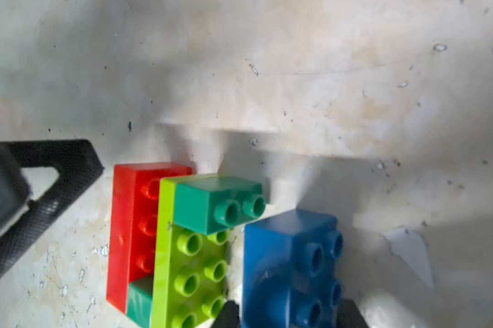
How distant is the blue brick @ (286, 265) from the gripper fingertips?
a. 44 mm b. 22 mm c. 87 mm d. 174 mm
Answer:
b
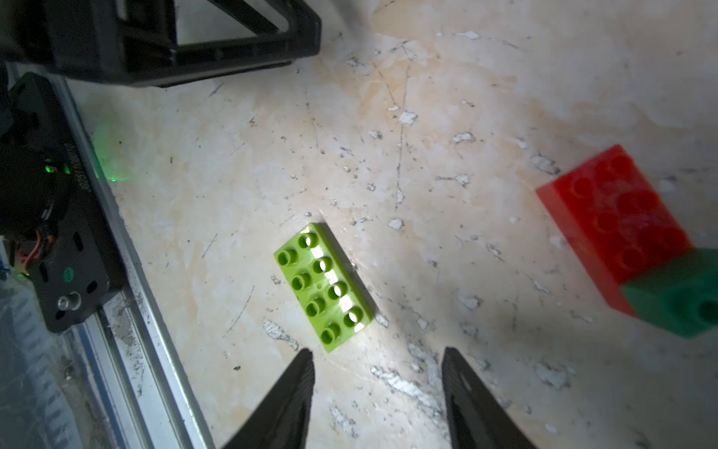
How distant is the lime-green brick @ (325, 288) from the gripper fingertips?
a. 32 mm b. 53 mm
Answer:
b
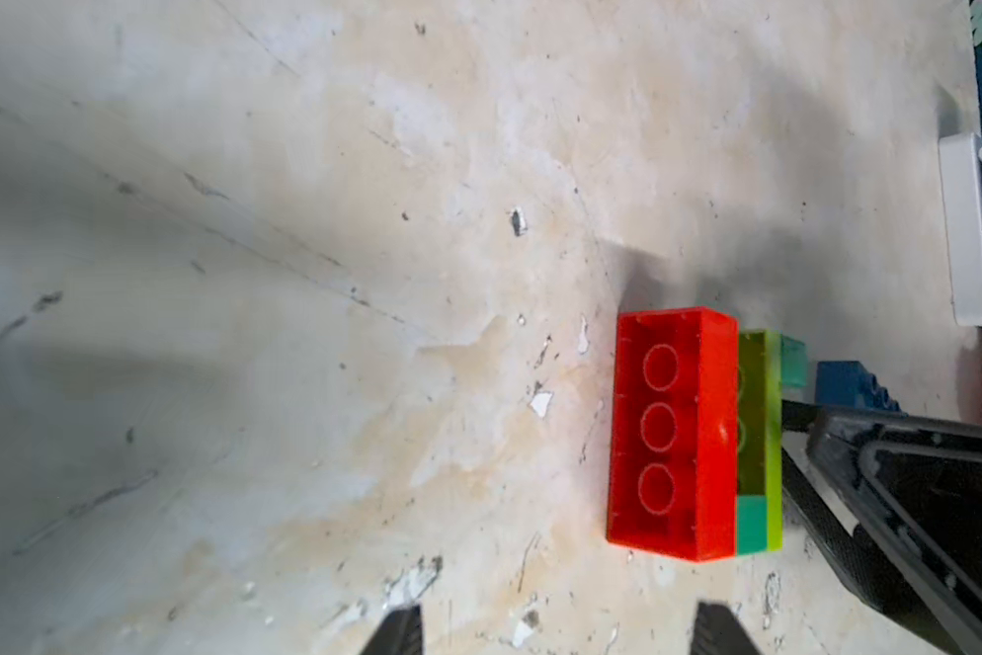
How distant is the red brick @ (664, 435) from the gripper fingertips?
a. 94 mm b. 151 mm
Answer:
a
